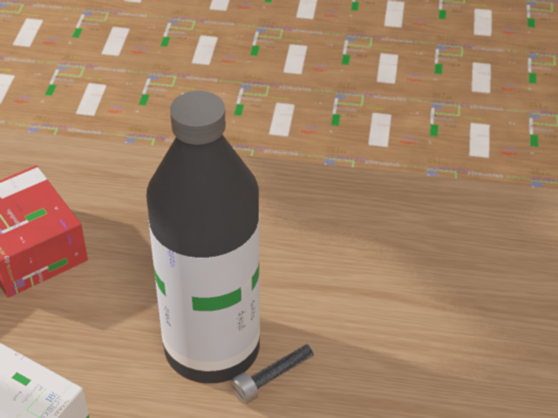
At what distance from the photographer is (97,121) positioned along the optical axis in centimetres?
186.3

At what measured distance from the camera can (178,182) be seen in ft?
1.957

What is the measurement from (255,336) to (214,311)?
0.192 feet

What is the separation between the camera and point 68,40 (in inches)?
79.62

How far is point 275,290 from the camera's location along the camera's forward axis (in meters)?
0.768

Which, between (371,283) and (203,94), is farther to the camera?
(371,283)

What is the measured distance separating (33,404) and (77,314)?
0.498ft

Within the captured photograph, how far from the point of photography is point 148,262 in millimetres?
785

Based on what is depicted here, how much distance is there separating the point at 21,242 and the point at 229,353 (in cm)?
17.1

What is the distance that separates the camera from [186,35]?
2.037 meters

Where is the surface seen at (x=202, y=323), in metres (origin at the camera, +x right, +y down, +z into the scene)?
(-0.048, 0.071, 0.664)

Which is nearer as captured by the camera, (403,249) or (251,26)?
(403,249)

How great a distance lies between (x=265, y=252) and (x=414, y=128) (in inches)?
43.56

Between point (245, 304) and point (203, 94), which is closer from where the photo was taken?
point (203, 94)

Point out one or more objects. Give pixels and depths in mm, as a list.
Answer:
- bolt [252,383]: 690 mm

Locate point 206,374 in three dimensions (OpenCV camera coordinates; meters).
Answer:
(-0.048, 0.110, 0.704)

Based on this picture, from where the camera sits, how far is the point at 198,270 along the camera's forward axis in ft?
2.058

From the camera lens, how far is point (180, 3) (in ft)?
6.914
